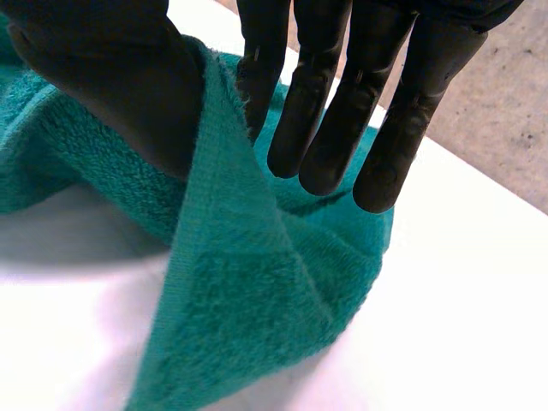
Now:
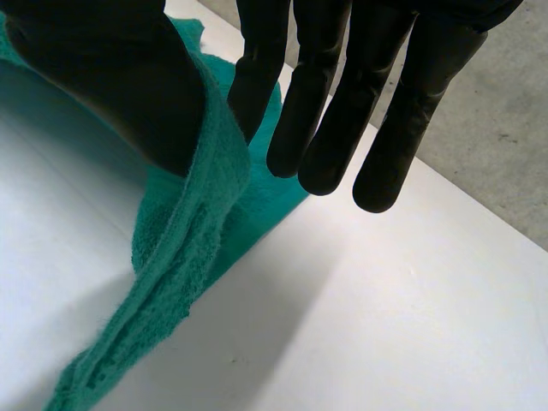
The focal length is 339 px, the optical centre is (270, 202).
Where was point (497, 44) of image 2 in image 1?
out of view
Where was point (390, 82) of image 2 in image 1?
[528, 136]
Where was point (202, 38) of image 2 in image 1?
hidden
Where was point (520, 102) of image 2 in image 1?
out of view
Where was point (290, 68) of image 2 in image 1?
hidden
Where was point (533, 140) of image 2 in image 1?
out of view
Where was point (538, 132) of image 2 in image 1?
out of view
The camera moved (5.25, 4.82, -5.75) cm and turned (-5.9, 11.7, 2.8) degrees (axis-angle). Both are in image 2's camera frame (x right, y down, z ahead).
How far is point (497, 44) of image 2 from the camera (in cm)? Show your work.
Match in image 1: out of view, so can't triangulate
Depth: about 50.7 cm
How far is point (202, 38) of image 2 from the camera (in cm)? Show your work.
Match in image 1: hidden, so can't triangulate
Depth: about 58.5 cm
